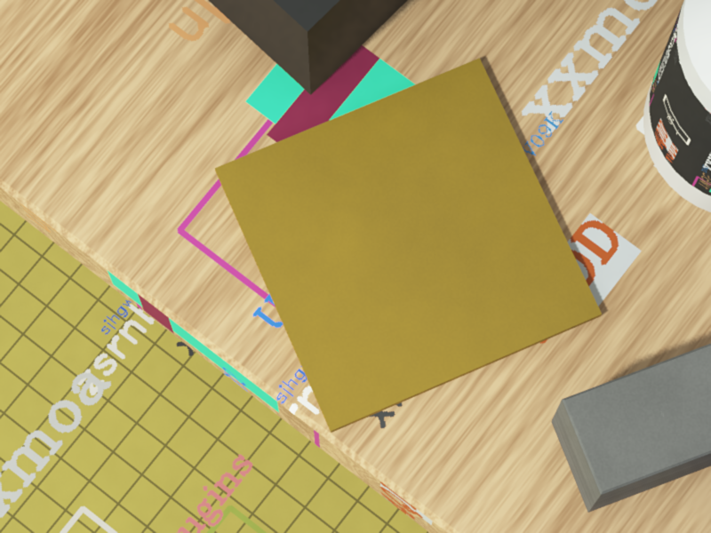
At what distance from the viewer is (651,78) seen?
2.352 feet

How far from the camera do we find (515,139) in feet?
2.324

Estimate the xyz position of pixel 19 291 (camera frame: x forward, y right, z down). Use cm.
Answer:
(132.7, -19.7, 1.5)

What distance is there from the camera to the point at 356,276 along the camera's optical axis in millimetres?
697

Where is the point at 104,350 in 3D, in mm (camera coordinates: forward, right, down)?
(1319, -146, 49)

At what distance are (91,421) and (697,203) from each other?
0.666 meters

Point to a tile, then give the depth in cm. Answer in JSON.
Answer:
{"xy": [406, 244], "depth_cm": 70.0}

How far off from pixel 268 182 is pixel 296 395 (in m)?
0.067

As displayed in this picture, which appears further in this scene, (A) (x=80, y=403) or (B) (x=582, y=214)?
(A) (x=80, y=403)

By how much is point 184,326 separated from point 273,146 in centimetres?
6.3

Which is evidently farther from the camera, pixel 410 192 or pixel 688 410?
pixel 410 192

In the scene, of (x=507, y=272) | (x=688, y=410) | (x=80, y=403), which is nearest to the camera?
(x=688, y=410)

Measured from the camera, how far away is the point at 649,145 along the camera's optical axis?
0.708 meters

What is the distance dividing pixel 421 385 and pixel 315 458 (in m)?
0.620

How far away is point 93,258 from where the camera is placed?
0.704 metres

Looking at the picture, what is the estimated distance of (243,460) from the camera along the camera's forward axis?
1.303 m

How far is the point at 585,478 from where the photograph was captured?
66.4cm

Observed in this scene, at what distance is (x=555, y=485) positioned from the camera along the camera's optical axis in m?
0.685
